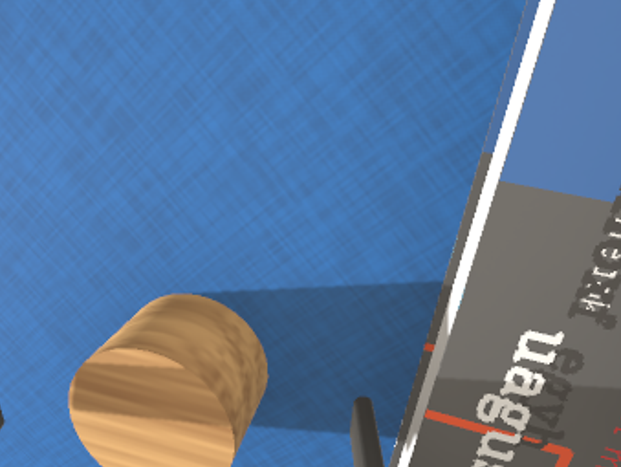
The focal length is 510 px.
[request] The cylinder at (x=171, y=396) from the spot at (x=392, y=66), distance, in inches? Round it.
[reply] 3 in.
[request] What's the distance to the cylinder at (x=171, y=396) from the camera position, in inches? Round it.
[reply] 4 in.
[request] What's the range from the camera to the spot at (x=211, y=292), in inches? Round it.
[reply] 5 in.
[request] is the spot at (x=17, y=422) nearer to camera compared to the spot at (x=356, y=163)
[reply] No.
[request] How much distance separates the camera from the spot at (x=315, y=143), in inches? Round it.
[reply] 4 in.
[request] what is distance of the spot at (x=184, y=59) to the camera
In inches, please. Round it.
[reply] 4 in.
